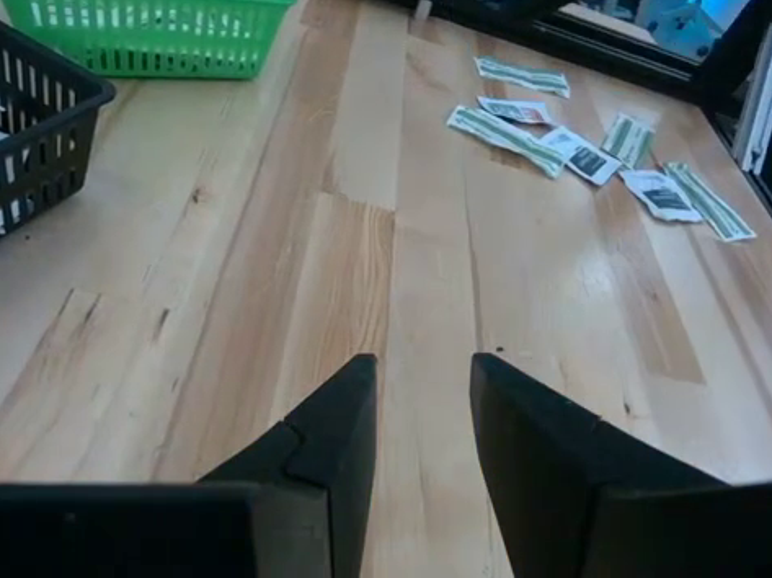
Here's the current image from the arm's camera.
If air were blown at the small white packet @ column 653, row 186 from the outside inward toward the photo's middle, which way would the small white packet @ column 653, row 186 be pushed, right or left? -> Left.
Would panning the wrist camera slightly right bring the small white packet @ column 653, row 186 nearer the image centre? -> Yes.
